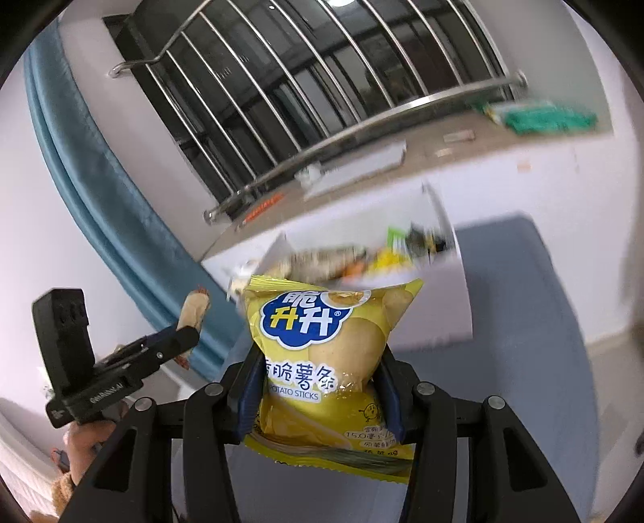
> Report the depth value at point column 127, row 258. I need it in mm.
Estimated at 553 mm.
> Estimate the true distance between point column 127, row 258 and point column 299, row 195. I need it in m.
Roughly 0.537 m.
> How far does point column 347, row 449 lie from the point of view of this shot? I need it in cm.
The depth is 7.4 cm.
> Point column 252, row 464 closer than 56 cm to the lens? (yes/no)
Yes
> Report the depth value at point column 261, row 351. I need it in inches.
3.7 in, roughly.
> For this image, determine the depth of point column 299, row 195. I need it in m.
I'd say 0.688 m.
